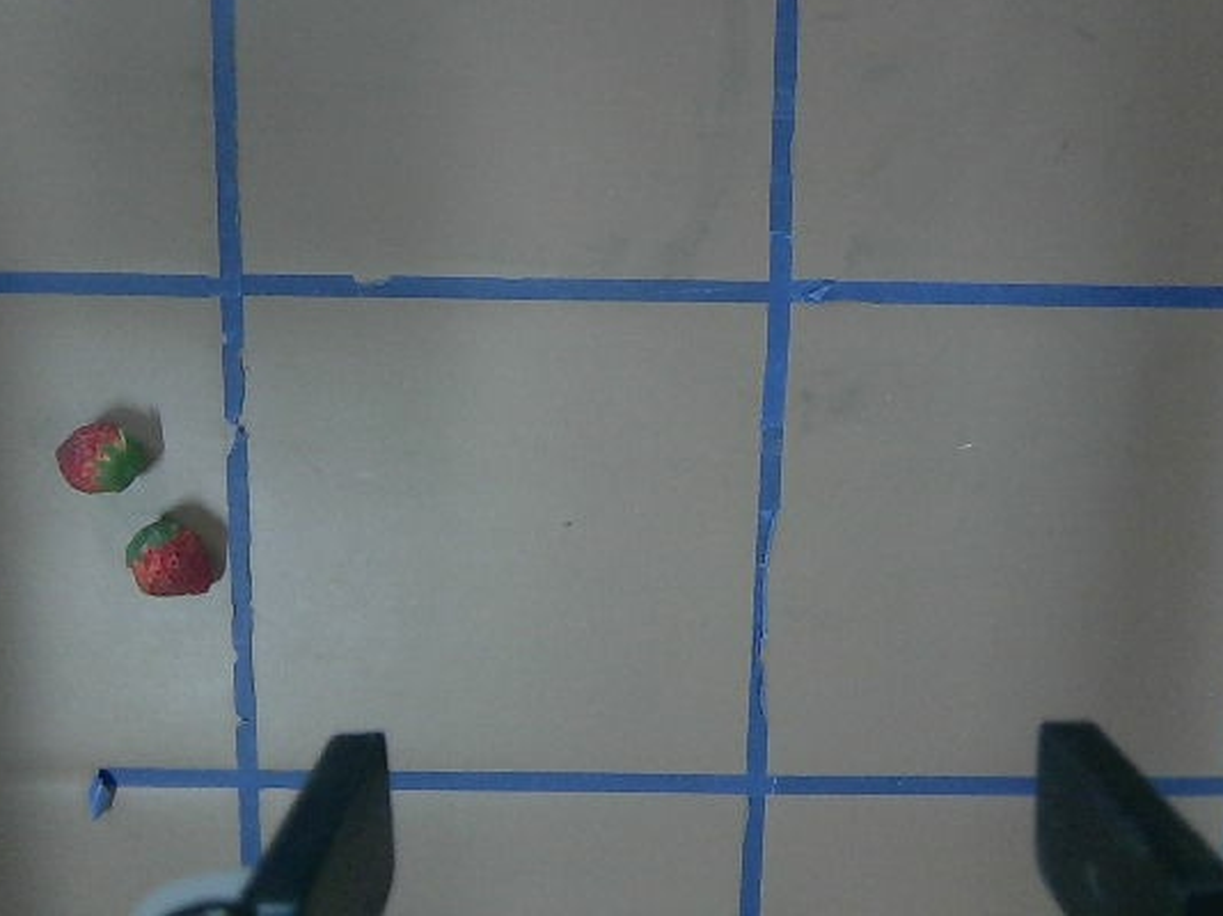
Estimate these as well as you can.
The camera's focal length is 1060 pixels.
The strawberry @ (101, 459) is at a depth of 17.9 in.
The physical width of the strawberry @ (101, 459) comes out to 1.3 in.
